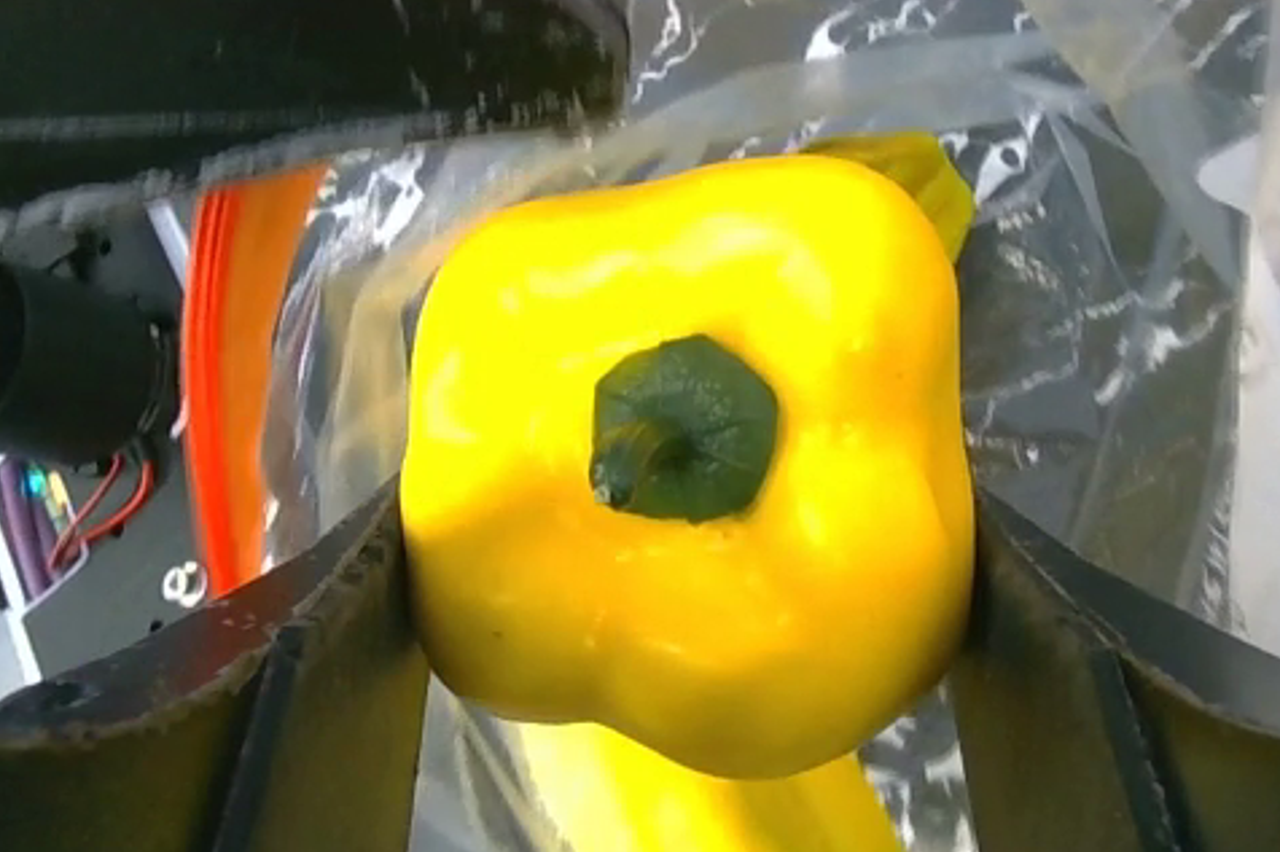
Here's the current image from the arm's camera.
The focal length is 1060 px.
- Width across the yellow pepper at pixel <687, 485>, please.
- Around 6.0 centimetres.
- Compute the depth of the yellow pepper at pixel <687, 485> in camera coordinates.
- Around 10.6 centimetres.
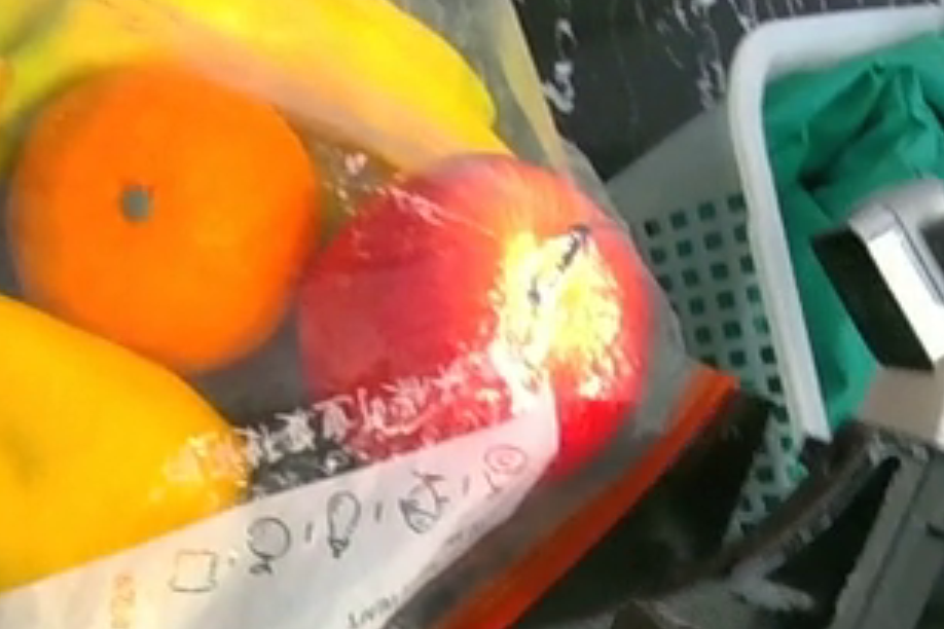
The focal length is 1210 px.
- Width across the food at pixel <161, 195>, please.
- Around 6.8 centimetres.
- Compute the depth of the food at pixel <161, 195> in camera coordinates.
- Around 26.6 centimetres.
